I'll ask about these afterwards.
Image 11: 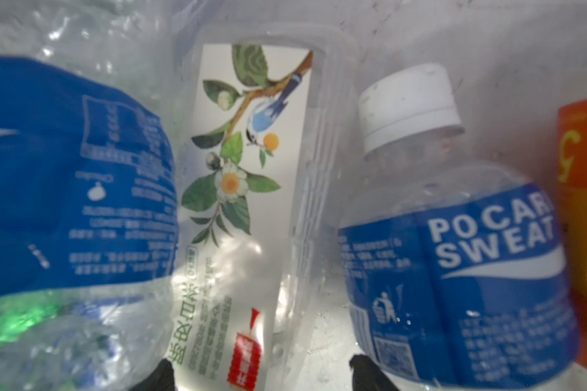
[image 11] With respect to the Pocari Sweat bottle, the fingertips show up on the left side of the frame.
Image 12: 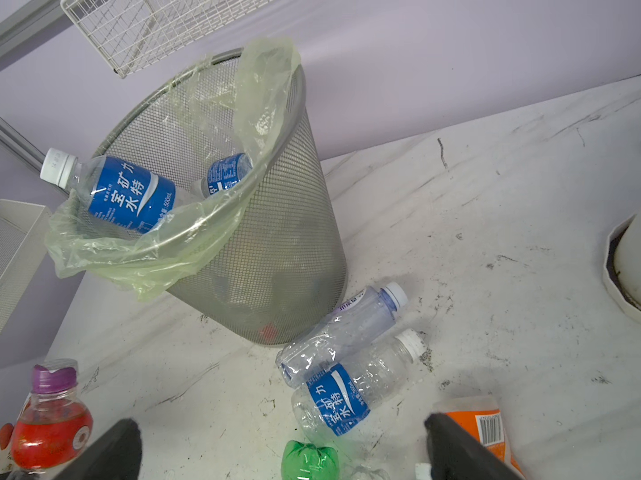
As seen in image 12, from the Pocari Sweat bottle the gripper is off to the right.
